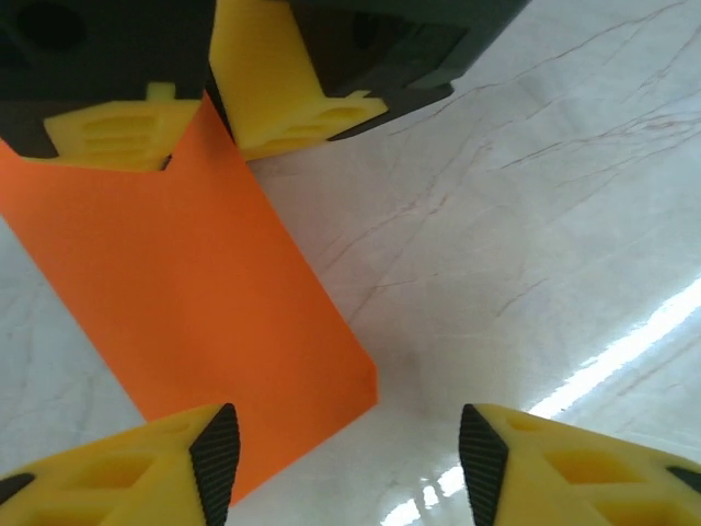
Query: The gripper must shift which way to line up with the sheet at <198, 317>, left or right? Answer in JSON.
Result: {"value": "left"}
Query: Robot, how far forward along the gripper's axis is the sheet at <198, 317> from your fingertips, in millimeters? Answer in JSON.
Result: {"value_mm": 48}
